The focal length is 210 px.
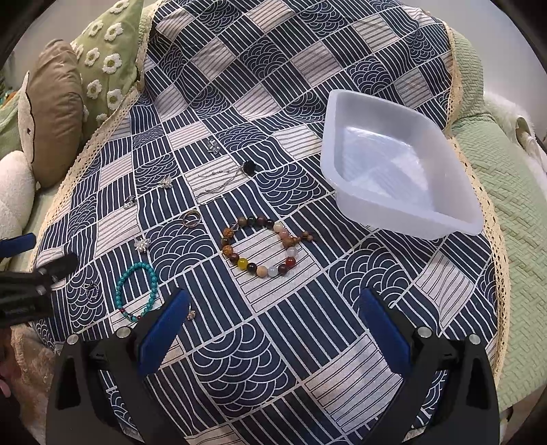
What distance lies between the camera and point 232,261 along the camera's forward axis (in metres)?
0.198

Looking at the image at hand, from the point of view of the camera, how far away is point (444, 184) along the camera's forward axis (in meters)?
0.225

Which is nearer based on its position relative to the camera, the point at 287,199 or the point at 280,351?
the point at 280,351

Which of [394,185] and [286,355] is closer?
[286,355]

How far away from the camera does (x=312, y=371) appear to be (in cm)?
14.6

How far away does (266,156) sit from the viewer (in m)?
0.291

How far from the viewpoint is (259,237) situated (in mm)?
218

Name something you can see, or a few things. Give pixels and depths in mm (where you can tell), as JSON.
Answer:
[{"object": "black stone", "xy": [249, 168], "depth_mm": 265}, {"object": "multicoloured bead bracelet", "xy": [263, 245]}, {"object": "green daisy cushion", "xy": [106, 62]}, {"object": "green quilted blanket", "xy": [509, 239]}, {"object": "empty translucent white tray", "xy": [397, 164], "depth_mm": 292}, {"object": "blue-and-white patterned cloth", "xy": [274, 164], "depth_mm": 283}]

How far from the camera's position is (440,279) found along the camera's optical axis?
0.174m

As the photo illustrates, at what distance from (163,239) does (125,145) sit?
0.942 ft

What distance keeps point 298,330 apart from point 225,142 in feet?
0.950

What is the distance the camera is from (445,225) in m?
0.149

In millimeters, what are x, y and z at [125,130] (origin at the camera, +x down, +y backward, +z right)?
(-209, -338, -317)

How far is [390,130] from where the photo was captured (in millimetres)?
326

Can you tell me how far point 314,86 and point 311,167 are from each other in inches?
7.59

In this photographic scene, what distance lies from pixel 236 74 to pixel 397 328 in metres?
0.457

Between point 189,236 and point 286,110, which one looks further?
point 286,110

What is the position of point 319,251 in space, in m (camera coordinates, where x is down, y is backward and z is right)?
(0.024, -0.208, 0.048)
